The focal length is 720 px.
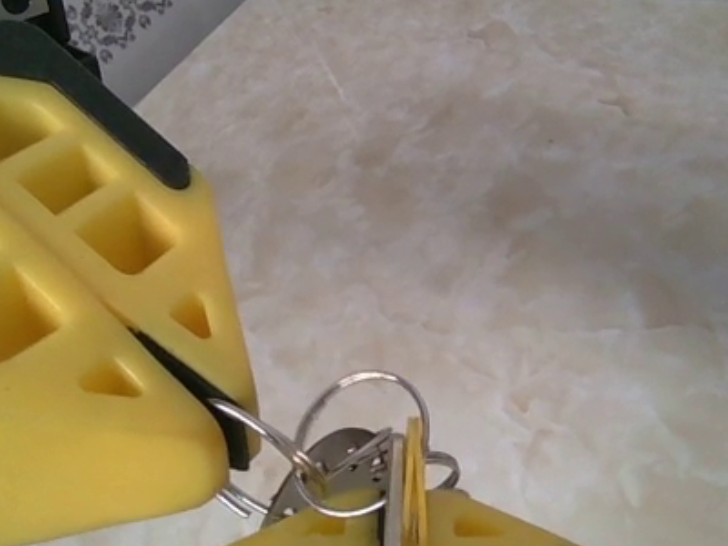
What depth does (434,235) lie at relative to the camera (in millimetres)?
457

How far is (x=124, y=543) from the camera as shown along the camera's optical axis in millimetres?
410

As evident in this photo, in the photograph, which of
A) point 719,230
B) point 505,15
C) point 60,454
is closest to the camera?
point 60,454

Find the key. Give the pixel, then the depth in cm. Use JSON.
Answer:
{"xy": [412, 477], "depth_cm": 7.9}

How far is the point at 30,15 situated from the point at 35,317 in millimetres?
78

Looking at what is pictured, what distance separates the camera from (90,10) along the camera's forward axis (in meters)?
0.76

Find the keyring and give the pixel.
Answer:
[335,474]

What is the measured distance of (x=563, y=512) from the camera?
315 mm

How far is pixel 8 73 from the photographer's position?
4.05 inches

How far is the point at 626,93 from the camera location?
18.18 inches

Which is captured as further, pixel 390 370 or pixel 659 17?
pixel 659 17

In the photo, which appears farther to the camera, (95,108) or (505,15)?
(505,15)

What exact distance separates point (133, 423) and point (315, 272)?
0.40 meters

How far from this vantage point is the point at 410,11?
647 millimetres

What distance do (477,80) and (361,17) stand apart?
0.19 metres

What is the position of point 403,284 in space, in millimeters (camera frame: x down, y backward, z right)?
(7, -443, 25)

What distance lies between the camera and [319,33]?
2.281 feet

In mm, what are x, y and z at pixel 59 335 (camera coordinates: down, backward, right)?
(7, -84, -35)
